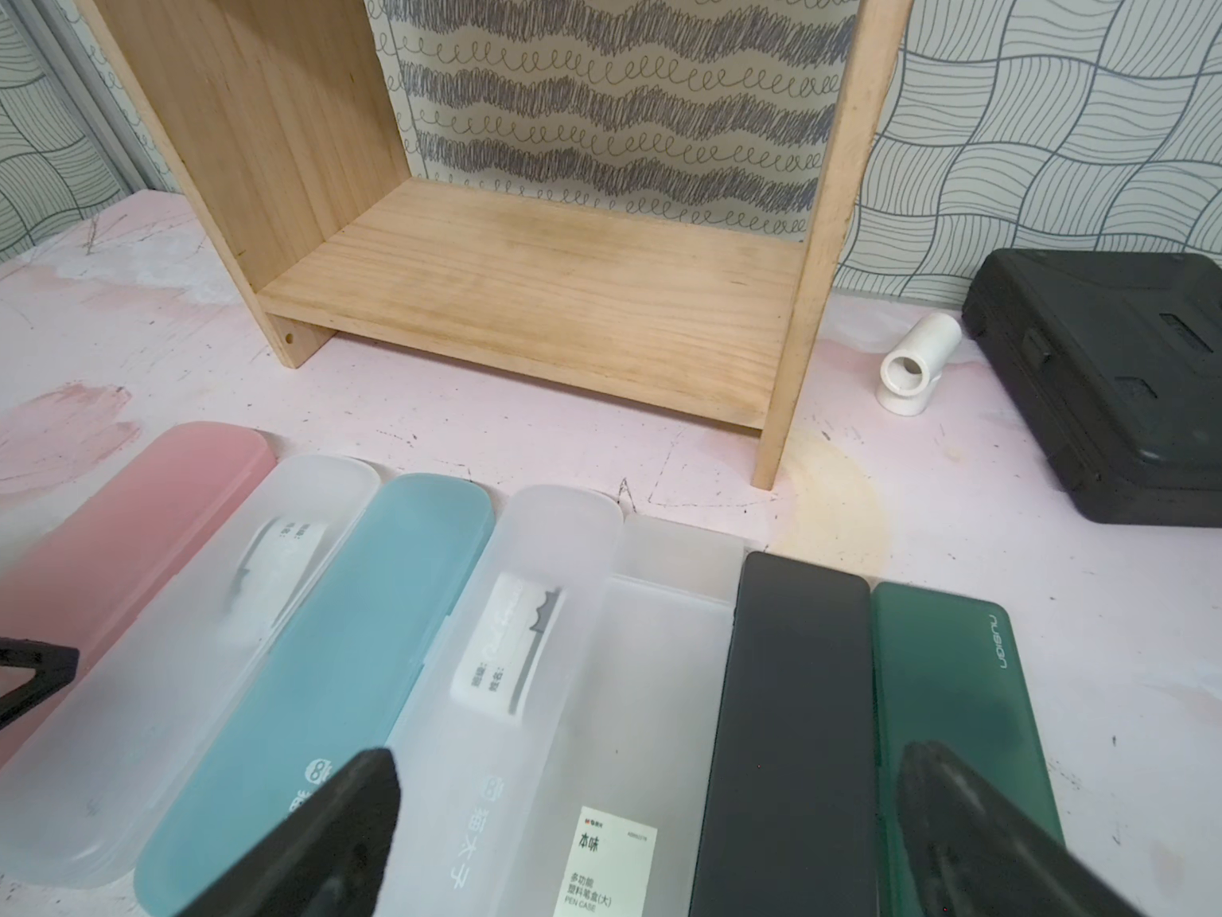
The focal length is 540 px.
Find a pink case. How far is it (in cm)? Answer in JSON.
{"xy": [74, 591], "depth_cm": 30.8}
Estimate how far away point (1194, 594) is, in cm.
32.0
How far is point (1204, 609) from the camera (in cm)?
31.5
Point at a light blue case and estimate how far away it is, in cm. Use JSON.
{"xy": [324, 701], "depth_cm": 25.8}
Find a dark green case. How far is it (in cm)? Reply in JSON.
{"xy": [949, 678], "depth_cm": 25.9}
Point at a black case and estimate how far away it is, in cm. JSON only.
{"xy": [785, 880], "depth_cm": 20.7}
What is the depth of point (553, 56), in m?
0.474
